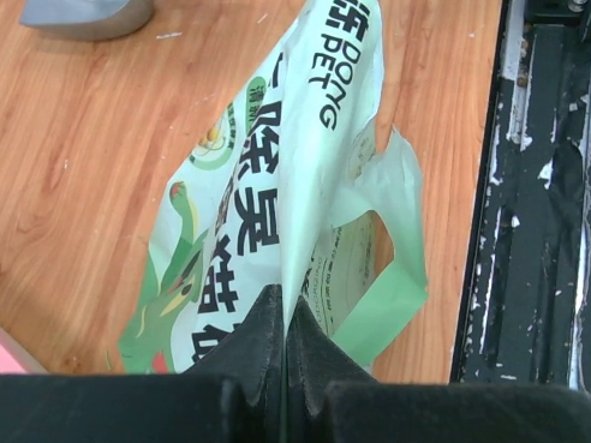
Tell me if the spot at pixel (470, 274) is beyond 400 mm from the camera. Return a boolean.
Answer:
false
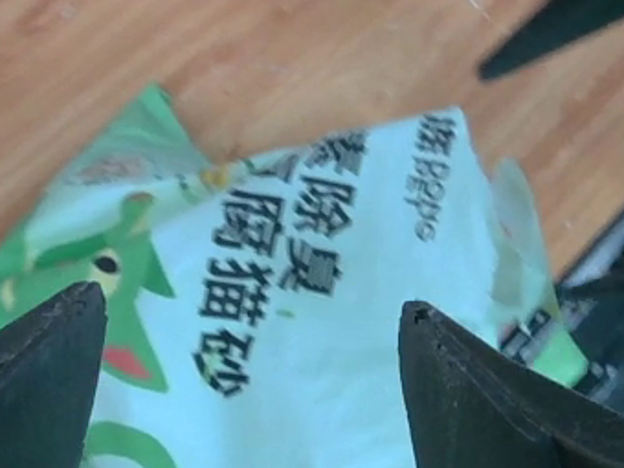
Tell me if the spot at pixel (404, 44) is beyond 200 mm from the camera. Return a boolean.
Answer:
true
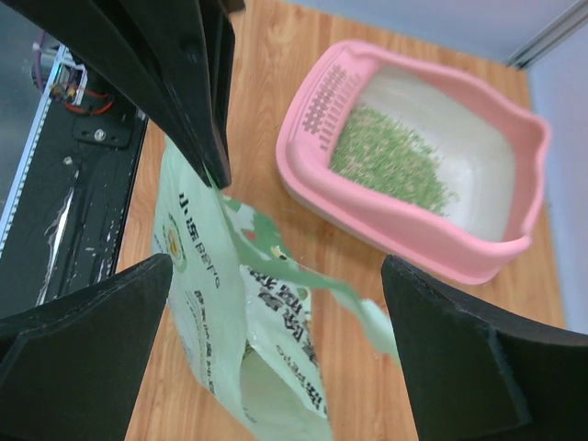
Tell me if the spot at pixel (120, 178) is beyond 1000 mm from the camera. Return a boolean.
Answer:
false
